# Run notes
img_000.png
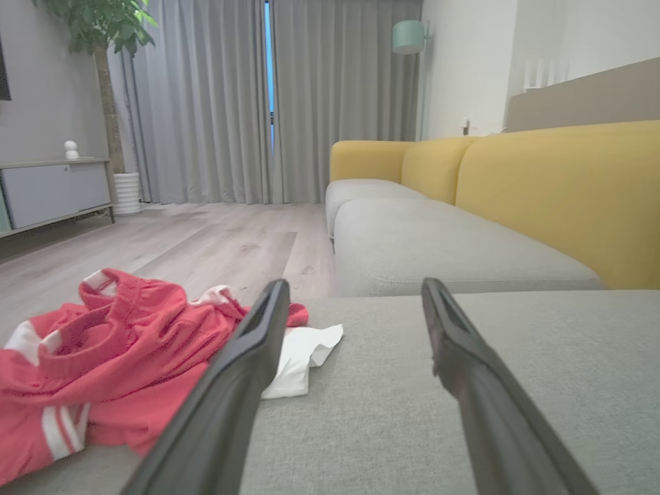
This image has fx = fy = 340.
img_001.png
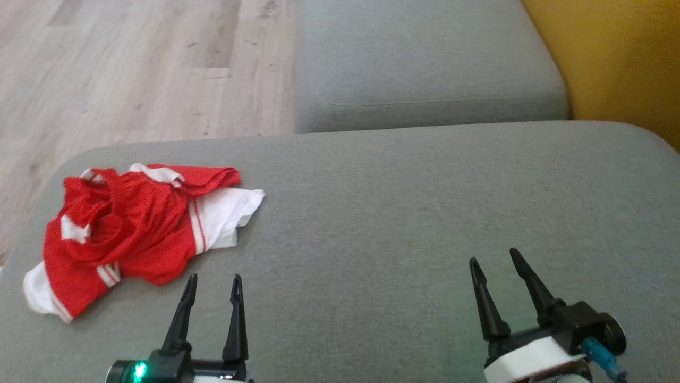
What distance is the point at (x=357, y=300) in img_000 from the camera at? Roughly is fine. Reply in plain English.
0.49 meters from the camera.
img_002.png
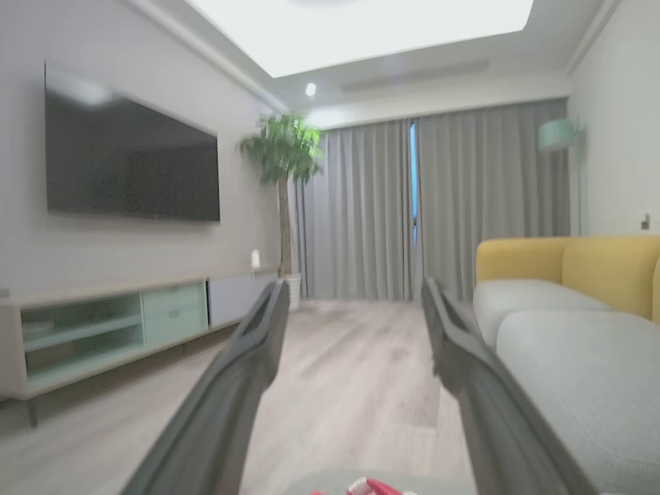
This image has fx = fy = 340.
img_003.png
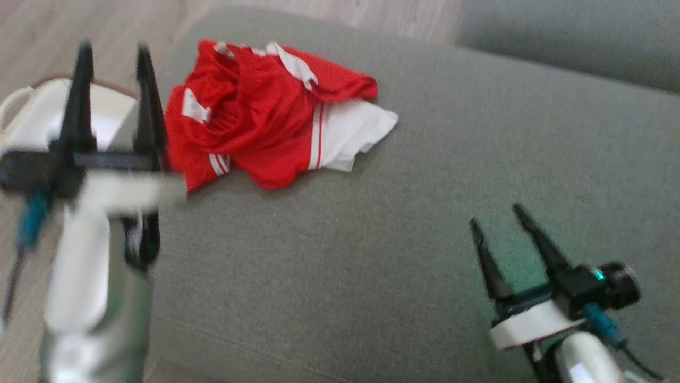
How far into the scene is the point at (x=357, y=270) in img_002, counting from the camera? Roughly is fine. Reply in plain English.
The depth is 3.94 meters.
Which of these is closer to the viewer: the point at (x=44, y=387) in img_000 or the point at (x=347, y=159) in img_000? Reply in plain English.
The point at (x=44, y=387) in img_000.
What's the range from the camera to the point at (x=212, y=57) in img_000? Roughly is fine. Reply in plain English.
Roughly 3.45 meters from the viewpoint.
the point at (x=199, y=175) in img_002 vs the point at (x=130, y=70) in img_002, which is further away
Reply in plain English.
The point at (x=199, y=175) in img_002.
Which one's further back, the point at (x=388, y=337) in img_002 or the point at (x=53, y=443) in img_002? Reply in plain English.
The point at (x=388, y=337) in img_002 is more distant.
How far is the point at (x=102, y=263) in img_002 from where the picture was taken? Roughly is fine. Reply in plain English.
1.97 meters from the camera.
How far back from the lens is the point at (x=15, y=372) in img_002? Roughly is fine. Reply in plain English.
Its depth is about 1.30 meters.
